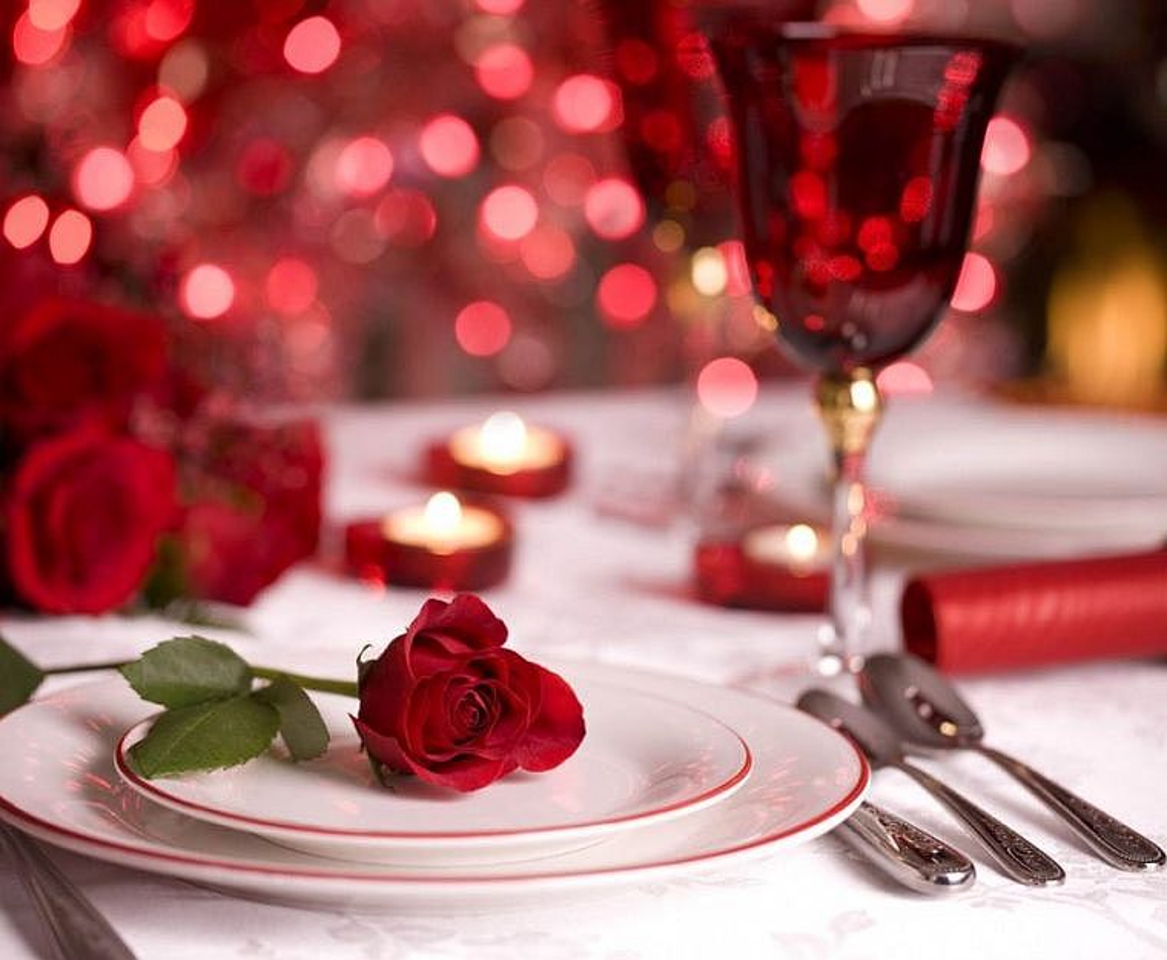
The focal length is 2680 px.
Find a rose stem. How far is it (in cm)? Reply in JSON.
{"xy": [257, 670], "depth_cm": 77.6}
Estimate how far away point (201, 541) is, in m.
1.092
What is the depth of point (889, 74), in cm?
92.2
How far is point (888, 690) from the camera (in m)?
0.898
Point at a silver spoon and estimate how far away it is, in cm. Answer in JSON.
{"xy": [962, 807], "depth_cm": 78.1}
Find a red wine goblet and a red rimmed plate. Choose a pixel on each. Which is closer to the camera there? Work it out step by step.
Red wine goblet: at (854, 223), depth ≈ 95.6 cm
Red rimmed plate: at (479, 819), depth ≈ 72.8 cm
Comparison: 72.8 < 95.6
Closer to the camera: red rimmed plate
